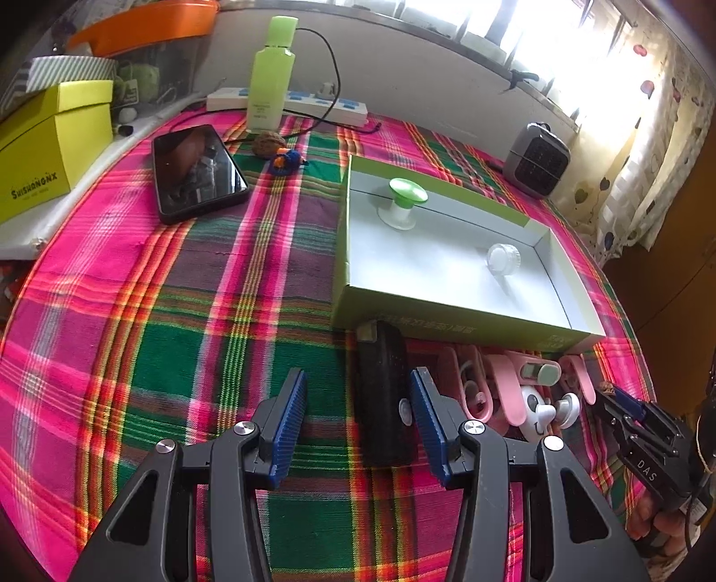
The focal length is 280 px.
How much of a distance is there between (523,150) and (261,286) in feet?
1.572

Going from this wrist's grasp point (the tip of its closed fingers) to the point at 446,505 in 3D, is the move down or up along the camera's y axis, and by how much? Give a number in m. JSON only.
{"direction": "down", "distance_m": 0.068}

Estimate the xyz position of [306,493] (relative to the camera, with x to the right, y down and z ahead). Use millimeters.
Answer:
(-23, 83, 100)

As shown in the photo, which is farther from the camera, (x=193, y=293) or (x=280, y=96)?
(x=280, y=96)

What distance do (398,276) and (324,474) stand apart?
132mm

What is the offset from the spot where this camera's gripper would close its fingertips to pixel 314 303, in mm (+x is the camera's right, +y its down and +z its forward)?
(-25, -35, 26)

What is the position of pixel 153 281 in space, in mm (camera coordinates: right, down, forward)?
(-125, -14, 134)

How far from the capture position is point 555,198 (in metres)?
0.617

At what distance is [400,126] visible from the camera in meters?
0.424

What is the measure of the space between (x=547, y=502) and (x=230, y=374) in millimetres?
135

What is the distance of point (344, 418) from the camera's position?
0.409ft

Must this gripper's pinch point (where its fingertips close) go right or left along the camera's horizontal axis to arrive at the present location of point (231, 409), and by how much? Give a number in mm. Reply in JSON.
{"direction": "left", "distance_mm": 59}

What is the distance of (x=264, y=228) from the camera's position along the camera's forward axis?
0.585 ft

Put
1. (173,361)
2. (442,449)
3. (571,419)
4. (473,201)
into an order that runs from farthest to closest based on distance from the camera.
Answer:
1. (473,201)
2. (571,419)
3. (173,361)
4. (442,449)

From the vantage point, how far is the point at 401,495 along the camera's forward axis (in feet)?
0.353

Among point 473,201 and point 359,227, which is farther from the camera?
point 473,201

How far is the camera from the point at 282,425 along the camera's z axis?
0.081 m

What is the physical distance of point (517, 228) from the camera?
0.856 feet

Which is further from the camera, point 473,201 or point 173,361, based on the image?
point 473,201

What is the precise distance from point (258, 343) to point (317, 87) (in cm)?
56.2

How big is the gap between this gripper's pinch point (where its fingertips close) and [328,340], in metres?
0.027

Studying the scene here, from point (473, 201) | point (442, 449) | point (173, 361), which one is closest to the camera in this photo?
point (442, 449)

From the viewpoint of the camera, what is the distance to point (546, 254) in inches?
10.30

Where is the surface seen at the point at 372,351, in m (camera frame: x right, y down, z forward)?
(0.006, 0.021, 0.124)

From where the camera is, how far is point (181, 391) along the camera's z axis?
0.355ft

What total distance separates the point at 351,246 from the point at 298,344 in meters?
0.083

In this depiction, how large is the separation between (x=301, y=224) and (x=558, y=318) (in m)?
0.250
